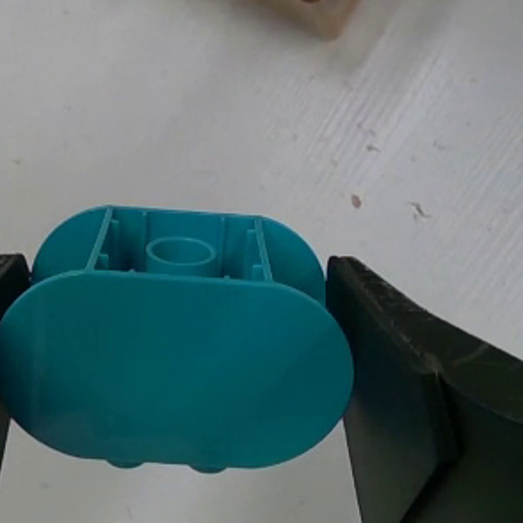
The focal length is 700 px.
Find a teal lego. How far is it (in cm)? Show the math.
Location: (171, 337)
Endpoints: (0, 328), (349, 350)
Apparent size = sqrt((349 - 0)^2 + (350 - 328)^2) = 350 px
True size ≈ 5.8 cm
Distance from the camera = focal length * true size / apparent size = 700 * 5.8 / 350 = 11.6 cm
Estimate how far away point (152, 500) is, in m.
0.325
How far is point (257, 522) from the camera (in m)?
0.310
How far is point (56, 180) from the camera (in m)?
0.354
